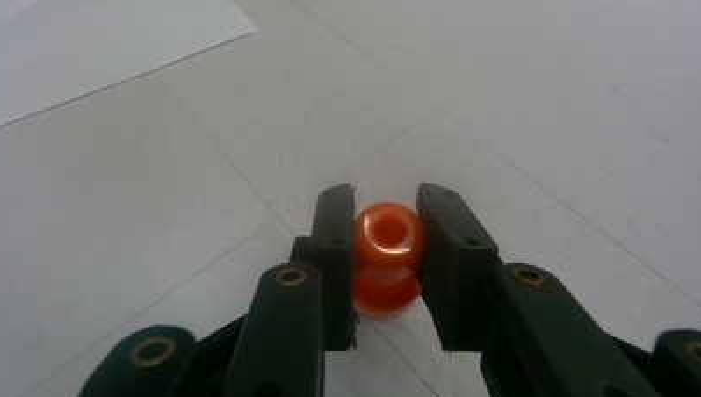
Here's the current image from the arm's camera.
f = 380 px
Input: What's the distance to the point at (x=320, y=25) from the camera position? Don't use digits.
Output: Twenty-one centimetres
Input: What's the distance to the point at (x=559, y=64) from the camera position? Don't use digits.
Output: Twenty centimetres
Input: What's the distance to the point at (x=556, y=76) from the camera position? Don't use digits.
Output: Twenty centimetres
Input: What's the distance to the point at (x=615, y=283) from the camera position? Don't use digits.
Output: Fourteen centimetres
